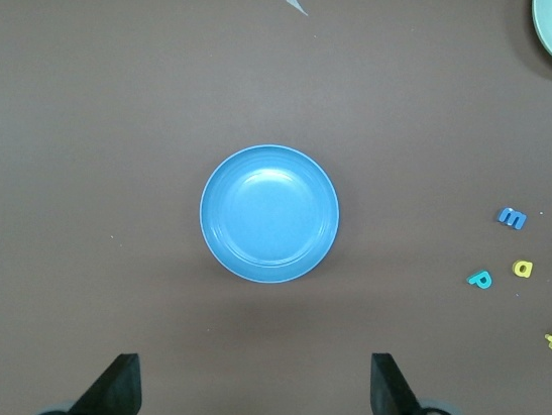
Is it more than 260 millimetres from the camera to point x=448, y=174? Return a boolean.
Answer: True
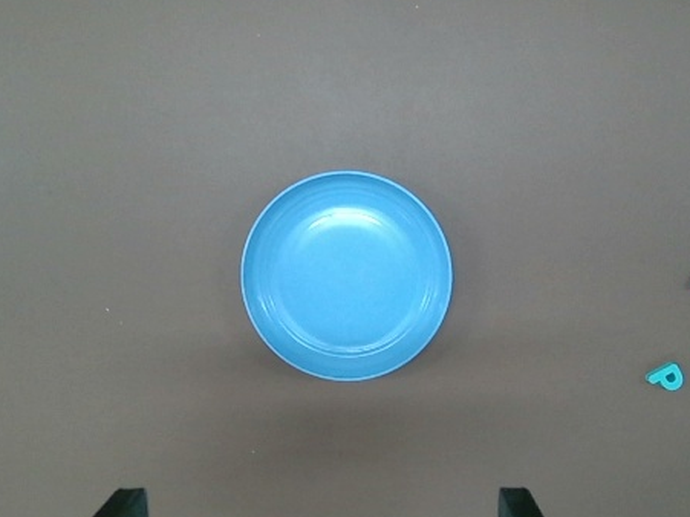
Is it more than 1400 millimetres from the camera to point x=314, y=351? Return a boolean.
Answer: False
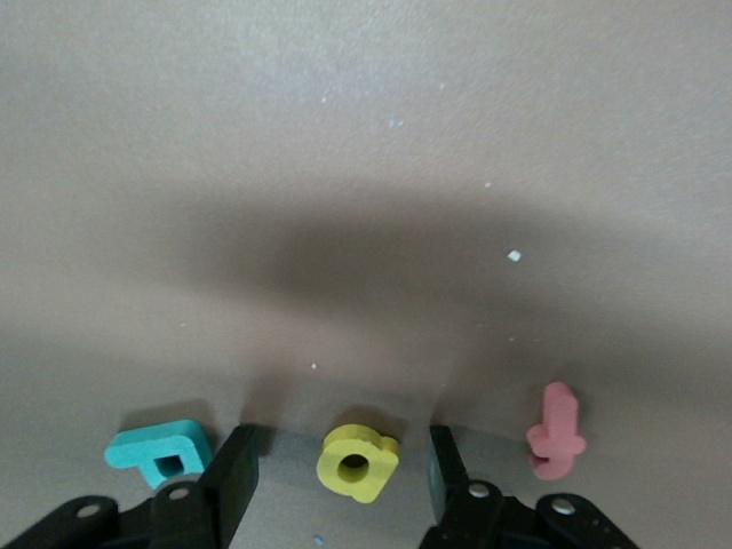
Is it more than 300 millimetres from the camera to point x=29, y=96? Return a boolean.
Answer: False
